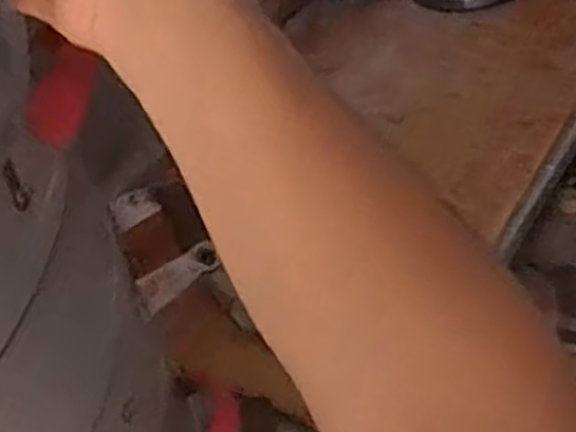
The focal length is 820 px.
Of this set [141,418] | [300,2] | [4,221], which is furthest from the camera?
[300,2]

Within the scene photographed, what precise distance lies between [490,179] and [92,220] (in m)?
0.641

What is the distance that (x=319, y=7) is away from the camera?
145.6 centimetres

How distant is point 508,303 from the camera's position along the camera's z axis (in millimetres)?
229

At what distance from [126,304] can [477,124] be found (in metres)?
0.688

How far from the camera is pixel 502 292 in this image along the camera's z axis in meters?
0.230

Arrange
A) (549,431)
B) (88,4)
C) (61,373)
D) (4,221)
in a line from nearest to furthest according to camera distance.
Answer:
1. (549,431)
2. (88,4)
3. (4,221)
4. (61,373)

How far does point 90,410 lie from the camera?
20.09 inches

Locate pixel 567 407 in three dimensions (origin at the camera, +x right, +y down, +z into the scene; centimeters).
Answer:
(7.5, 5.2, 22.2)

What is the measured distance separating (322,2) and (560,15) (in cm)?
41.1

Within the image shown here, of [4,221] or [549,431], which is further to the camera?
[4,221]

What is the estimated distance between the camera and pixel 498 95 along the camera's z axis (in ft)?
3.836

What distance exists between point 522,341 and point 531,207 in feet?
2.717

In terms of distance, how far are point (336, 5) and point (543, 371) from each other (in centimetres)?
130.7

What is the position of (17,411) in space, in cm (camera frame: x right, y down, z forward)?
(-14.4, 10.4, 43.8)

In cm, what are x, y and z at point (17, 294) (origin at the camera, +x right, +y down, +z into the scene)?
(-14.5, 4.2, 44.0)

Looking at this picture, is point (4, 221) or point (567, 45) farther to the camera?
point (567, 45)

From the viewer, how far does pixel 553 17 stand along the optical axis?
1.292 m

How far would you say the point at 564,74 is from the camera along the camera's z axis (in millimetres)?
1175

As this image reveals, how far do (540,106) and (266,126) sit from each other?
93.5 cm

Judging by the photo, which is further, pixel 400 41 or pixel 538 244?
pixel 538 244

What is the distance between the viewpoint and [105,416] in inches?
20.82

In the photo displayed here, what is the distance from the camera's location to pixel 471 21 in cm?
133.1
